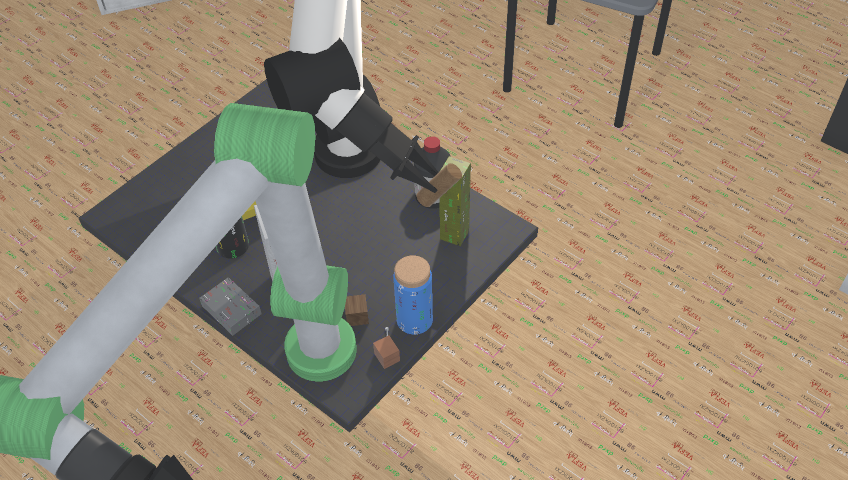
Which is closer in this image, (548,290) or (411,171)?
(411,171)

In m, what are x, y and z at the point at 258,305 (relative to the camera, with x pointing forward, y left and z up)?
(1.655, 0.289, -0.114)

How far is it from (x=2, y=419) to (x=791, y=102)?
2616 mm

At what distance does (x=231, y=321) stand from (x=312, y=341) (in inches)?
7.23

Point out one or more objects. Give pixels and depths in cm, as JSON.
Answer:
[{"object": "block", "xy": [356, 310], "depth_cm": 163.1}]

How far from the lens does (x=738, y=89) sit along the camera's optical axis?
306.9 centimetres

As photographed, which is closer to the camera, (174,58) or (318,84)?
(318,84)

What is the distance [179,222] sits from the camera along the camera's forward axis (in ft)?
3.73

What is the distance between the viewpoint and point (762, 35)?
3.23 meters

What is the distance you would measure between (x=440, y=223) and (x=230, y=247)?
1.262ft

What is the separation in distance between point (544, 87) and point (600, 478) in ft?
4.47

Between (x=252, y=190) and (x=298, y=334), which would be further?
(x=298, y=334)

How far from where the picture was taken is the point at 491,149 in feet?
9.59

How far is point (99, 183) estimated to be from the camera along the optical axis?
2.87 metres

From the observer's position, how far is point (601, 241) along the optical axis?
268.7 cm

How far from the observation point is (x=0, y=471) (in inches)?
89.83

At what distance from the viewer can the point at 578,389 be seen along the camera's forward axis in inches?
94.09

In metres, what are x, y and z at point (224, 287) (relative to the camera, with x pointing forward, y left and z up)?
(1.681, 0.354, -0.084)
